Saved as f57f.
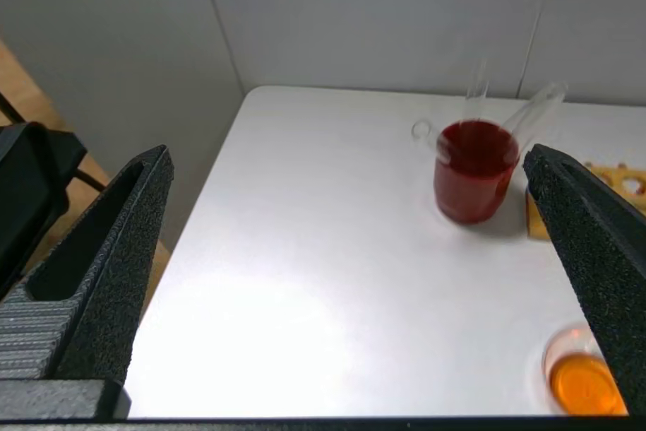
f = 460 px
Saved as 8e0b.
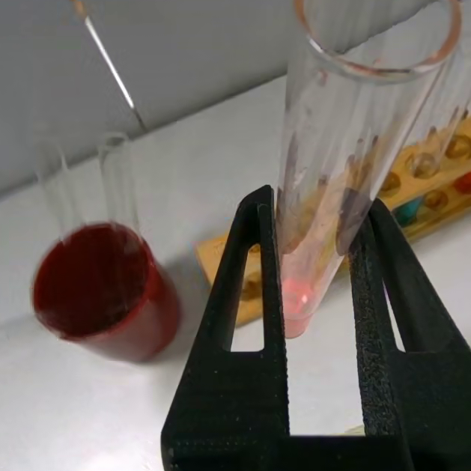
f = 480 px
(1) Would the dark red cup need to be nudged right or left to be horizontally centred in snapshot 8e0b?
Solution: Right.
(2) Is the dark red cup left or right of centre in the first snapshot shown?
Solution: Right.
